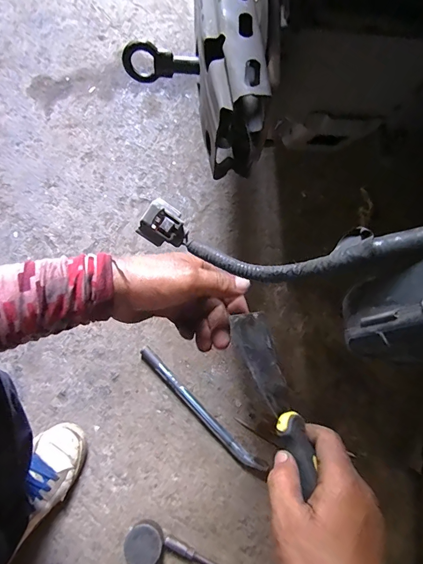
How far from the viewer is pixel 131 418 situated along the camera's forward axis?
2.127 feet

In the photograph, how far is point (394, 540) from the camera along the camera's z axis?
60.6 cm

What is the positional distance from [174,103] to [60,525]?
0.99 metres

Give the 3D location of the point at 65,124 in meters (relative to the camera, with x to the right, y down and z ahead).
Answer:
(-0.377, -0.406, 0.889)

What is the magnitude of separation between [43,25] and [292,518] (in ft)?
4.34

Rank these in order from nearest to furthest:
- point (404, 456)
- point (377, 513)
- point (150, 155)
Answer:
point (377, 513), point (404, 456), point (150, 155)

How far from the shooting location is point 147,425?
64.6cm

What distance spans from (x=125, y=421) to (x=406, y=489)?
530mm

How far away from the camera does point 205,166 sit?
0.88m

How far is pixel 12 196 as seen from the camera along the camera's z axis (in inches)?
31.39

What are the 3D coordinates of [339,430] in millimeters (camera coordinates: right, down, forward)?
(250, 290, 674)

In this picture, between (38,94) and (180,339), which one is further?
(38,94)

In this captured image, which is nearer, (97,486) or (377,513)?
(377,513)

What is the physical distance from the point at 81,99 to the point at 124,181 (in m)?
0.29

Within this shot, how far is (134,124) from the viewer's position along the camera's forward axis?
2.988 ft

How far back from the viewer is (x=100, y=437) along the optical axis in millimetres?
634

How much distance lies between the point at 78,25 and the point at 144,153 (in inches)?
20.72

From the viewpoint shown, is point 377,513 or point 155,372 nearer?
point 377,513

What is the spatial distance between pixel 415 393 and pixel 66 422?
0.67 m

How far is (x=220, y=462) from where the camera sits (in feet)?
2.08

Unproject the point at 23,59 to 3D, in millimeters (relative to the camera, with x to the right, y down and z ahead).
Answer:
(-526, -621, 963)

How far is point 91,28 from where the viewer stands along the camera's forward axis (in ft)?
3.42

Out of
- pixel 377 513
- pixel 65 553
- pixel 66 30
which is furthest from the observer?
pixel 66 30
